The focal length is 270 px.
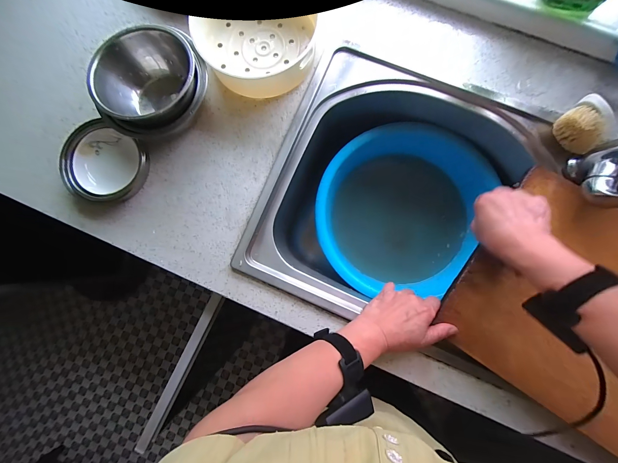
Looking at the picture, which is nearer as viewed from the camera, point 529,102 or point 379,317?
point 379,317

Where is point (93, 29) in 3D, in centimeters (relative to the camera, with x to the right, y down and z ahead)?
(-39.2, -36.7, 49.0)

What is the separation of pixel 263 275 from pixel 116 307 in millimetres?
1105

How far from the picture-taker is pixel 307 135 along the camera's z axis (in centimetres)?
44.8

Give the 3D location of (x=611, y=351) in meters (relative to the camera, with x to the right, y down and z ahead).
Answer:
(0.270, 0.107, 0.241)

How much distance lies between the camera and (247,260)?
0.428 m

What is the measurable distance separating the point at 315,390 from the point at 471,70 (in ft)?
1.726

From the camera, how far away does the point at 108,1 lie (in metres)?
0.493

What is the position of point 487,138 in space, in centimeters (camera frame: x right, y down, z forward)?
(30.5, -15.9, 46.1)

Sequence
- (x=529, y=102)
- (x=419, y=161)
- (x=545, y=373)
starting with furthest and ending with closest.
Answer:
(x=419, y=161), (x=529, y=102), (x=545, y=373)

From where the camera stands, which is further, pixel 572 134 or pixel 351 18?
pixel 351 18

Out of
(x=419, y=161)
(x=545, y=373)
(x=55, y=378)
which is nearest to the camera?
(x=545, y=373)

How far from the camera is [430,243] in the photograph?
569mm

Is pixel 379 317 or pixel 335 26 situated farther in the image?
pixel 335 26

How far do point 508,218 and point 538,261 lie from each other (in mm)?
64

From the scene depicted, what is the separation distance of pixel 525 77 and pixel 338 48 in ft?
0.993

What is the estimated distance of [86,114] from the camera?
1.598 ft

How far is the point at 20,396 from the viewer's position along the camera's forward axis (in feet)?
3.886

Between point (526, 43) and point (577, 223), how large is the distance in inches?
11.71

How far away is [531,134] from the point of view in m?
0.427

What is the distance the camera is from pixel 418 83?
1.447 feet

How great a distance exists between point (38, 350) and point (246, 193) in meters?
1.458

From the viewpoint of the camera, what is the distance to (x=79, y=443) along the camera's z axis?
114.3 centimetres
